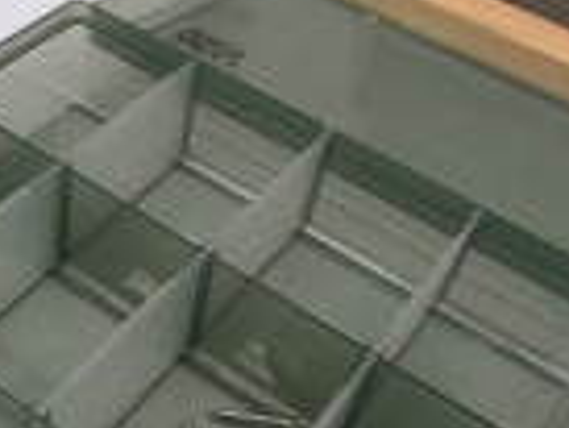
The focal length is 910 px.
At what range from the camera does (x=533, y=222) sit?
0.314 meters

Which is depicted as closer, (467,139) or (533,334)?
(533,334)

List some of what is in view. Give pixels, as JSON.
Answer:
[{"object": "smoky clear box", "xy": [197, 371]}]

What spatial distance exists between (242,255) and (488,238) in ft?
0.222

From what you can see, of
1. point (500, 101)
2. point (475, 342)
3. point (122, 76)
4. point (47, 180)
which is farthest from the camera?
point (500, 101)

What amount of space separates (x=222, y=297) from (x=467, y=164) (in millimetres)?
132

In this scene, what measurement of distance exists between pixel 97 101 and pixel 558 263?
6.40 inches

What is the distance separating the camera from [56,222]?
0.814 feet

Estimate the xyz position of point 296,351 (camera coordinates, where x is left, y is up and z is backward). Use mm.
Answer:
(-3, -34, -226)

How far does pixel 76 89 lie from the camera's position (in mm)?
312

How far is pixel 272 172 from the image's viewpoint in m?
0.307

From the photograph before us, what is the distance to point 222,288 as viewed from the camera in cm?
22.8

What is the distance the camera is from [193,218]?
0.941 feet

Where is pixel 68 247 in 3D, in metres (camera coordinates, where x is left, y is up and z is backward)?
(0.063, -0.010, -0.257)

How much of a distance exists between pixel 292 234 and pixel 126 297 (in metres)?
0.058

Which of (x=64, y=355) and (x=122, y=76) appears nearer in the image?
(x=64, y=355)

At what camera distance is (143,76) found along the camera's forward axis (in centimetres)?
32.1

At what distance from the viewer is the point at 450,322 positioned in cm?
27.6
